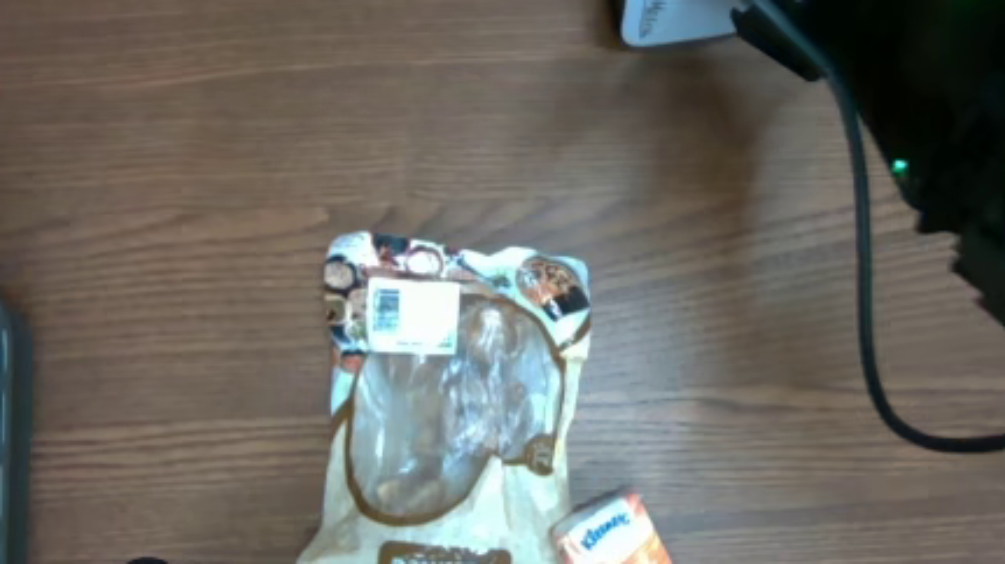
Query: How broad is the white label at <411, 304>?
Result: 1.9in
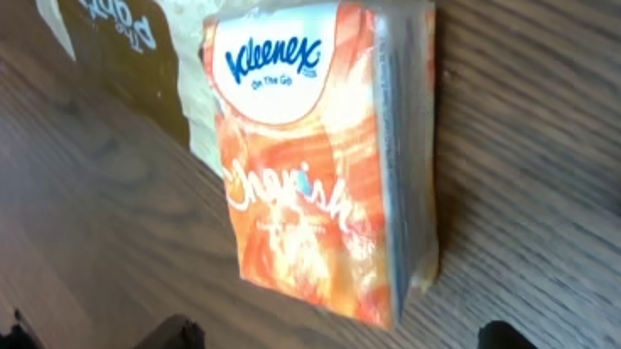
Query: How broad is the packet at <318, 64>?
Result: 2.0in
